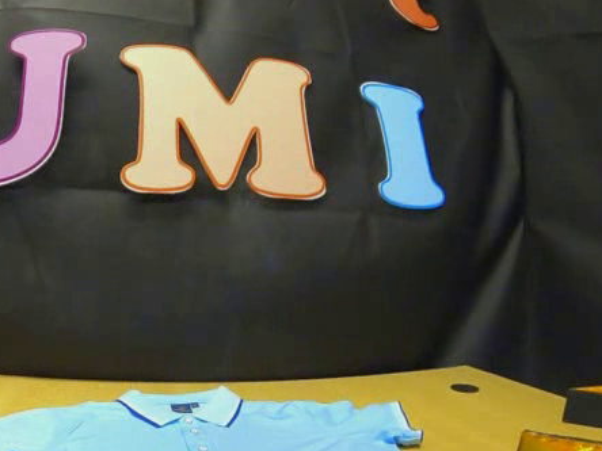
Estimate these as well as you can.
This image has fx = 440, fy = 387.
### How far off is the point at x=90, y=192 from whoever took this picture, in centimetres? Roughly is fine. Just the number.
60

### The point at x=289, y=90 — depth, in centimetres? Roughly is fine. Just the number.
77

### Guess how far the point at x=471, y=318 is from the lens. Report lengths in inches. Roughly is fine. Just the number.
35

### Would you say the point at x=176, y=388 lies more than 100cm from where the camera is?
no

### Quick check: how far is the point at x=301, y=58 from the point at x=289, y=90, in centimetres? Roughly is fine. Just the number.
9

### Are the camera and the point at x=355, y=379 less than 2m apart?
yes

